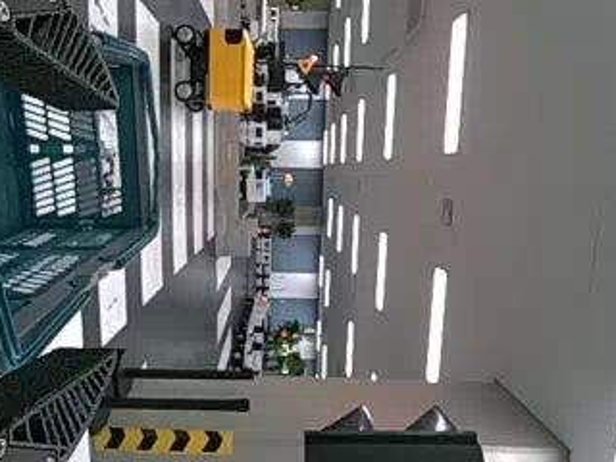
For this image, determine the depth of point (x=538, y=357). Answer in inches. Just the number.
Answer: 109.0
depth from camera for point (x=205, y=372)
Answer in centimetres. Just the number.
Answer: 270.2
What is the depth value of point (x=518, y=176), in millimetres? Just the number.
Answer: 3022
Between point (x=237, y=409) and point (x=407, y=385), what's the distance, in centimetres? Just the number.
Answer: 137.3
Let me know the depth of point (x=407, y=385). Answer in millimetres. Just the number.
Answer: 3113
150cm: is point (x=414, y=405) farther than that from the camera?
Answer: yes
